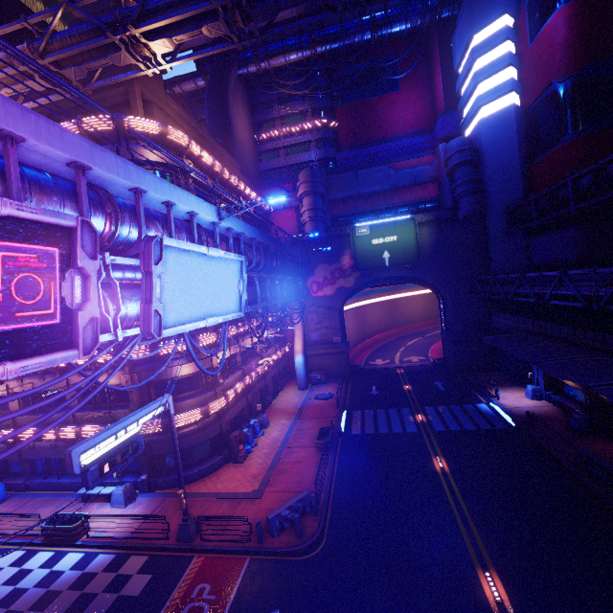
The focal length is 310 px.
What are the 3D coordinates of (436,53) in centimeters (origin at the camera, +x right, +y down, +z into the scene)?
(1712, -3342, 4044)

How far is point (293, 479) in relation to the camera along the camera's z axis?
18.9m

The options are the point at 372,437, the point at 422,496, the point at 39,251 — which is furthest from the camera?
the point at 372,437

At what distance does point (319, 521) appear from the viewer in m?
15.2

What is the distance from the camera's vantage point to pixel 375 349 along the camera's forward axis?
177ft

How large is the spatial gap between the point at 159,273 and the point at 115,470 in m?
8.01

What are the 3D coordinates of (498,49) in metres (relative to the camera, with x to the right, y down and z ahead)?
(19.79, -26.50, 31.58)

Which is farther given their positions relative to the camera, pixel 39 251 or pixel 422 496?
pixel 422 496

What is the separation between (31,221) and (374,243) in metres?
34.0

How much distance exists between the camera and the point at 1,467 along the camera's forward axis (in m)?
22.8

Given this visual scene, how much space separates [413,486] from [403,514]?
233cm

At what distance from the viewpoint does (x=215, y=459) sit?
21203 mm

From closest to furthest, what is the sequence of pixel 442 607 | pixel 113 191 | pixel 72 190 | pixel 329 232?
pixel 72 190 → pixel 113 191 → pixel 442 607 → pixel 329 232

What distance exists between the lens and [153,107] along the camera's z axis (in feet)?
70.3

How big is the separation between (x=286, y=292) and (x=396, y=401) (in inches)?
583

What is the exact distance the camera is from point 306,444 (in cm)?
2300

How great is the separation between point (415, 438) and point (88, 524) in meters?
20.7

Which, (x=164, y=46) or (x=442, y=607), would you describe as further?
(x=164, y=46)

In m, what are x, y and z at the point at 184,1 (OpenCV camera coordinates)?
(-5.17, -12.92, 12.98)

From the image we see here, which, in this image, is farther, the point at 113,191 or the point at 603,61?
the point at 603,61

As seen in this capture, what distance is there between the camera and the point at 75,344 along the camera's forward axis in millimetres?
6664

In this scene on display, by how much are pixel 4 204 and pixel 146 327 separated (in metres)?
4.50

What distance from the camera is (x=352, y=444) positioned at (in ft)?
73.9
